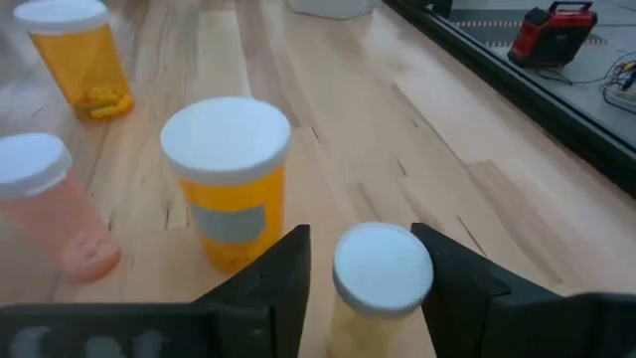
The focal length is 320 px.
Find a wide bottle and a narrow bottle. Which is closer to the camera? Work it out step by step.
Wide bottle: at (226, 149), depth ~ 11.1 cm
Narrow bottle: at (383, 268), depth ~ 8.6 cm
Compare the depths: 8.6 < 11.1
Closer to the camera: narrow bottle
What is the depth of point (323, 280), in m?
0.150
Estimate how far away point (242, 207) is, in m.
0.118
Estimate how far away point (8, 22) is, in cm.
33.6
